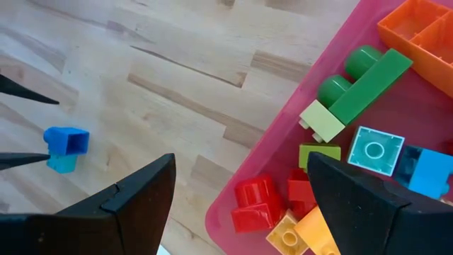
fingertips to the blue brick at (x=66, y=139) along approach axis: 18.5 centimetres
fingertip approach distance the long green brick at (x=393, y=64): 7.9 centimetres
the pink tray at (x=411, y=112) ahead of fingertips along the tool axis: 8.8 centimetres
vertical aim offset for the long green brick at (x=393, y=64), gripper frame: up 4.0 centimetres
the pink tray left/right from fingers: right 14.5 centimetres
